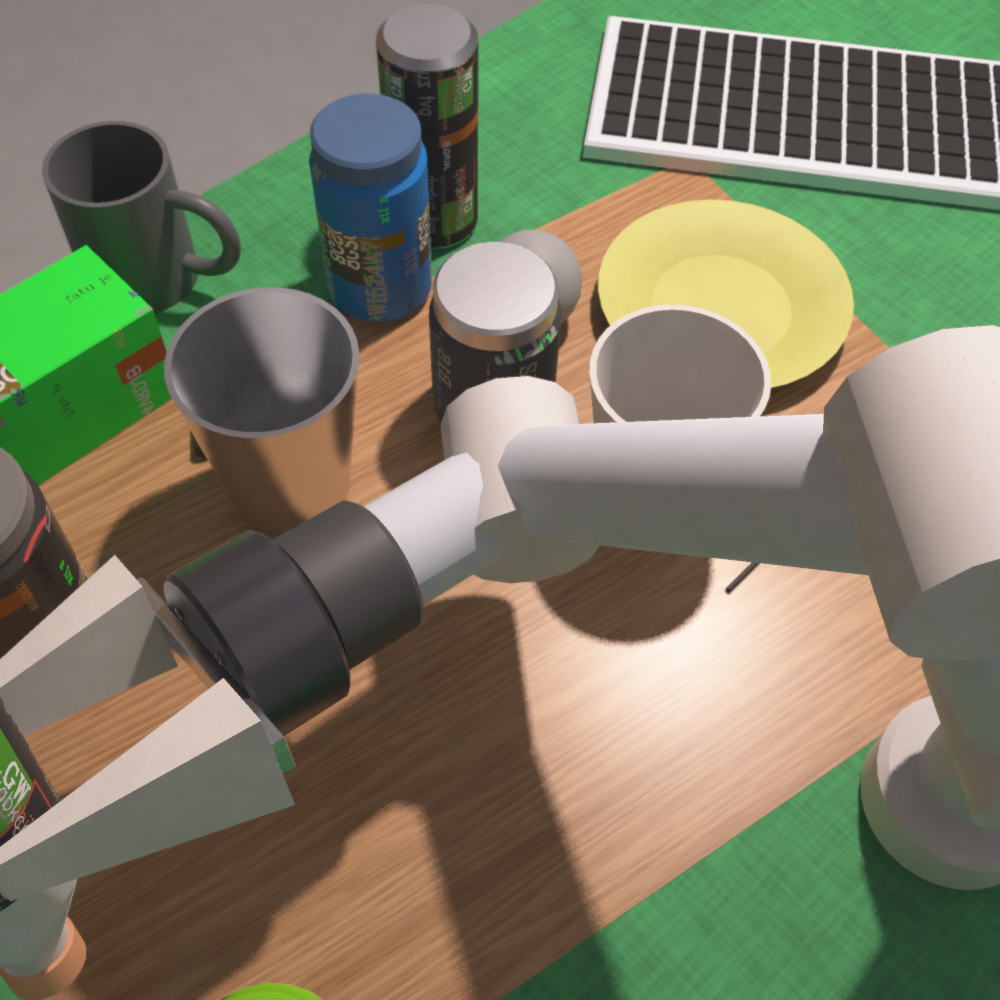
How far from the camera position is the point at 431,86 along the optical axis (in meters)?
0.630

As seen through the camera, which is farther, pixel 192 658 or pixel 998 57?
pixel 998 57

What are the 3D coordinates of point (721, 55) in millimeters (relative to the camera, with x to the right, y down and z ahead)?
(146, -293, 809)

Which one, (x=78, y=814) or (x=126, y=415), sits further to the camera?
(x=126, y=415)

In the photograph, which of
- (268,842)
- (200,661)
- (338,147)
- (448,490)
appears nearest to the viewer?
(200,661)

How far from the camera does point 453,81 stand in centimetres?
63.2

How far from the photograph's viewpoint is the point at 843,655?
0.592m

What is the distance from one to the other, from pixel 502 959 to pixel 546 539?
0.581 ft

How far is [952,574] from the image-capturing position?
0.286 metres

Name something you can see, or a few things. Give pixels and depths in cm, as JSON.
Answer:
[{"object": "jar", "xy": [372, 206], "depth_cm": 62.0}, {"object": "can", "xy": [442, 105], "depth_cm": 64.1}]

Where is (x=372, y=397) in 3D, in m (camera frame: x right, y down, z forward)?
(-0.070, -0.056, 0.672)

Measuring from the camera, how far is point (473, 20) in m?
2.232

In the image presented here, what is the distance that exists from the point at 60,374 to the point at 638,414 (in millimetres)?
287

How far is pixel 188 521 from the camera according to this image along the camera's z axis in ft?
2.056

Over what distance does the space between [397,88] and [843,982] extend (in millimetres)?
475

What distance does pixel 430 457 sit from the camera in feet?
2.135

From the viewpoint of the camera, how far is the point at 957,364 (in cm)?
30.7

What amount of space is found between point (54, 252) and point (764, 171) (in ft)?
4.720
